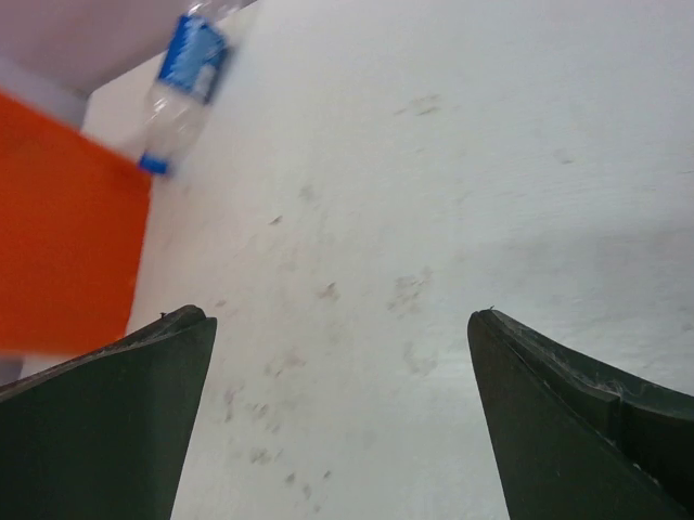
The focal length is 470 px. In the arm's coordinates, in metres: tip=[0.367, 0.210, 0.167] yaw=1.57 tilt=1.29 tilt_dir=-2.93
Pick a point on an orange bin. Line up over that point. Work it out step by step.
Orange bin: at (22, 200)
Spot straight below the gripper: (503, 367)
Offset right in the picture ≈ -0.385 m
Offset up in the picture ≈ 0.164 m
Picture right, in the arm's axes = (cos(yaw), sin(yaw)) = (cos(1.57), sin(1.57)) = (0.001, 1.000)
Picture up, in the arm's axes = (-sin(yaw), cos(yaw)) = (-1.000, 0.001)
Move = offset right · picture right + offset up · picture up = -0.385 · (0.001, 1.000) + 0.164 · (-1.000, 0.001) = (-0.164, -0.385) m
Goal = tip + move = (0.367, 0.210) + (-0.164, -0.385) = (0.203, -0.175) m
Length of the move = √((-0.164)² + (-0.385)²) = 0.418 m
Lined up before the move (within 0.02 m)? 0.418 ≥ 0.02, so no
